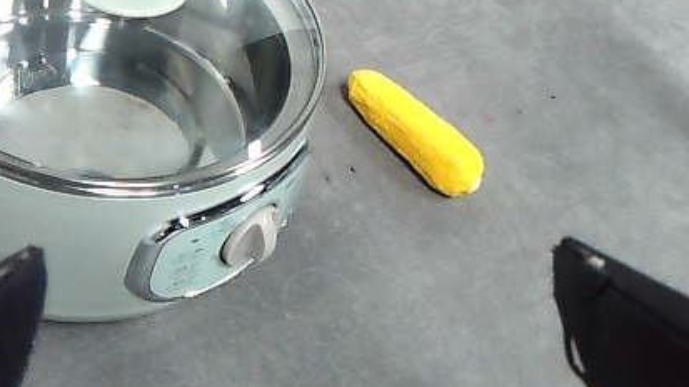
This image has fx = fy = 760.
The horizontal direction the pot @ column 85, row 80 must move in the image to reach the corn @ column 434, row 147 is right.
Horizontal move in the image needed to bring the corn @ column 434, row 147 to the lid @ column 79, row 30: left.
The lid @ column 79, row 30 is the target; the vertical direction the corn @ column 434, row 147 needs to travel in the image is up.
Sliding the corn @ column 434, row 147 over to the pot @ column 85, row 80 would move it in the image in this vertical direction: up.
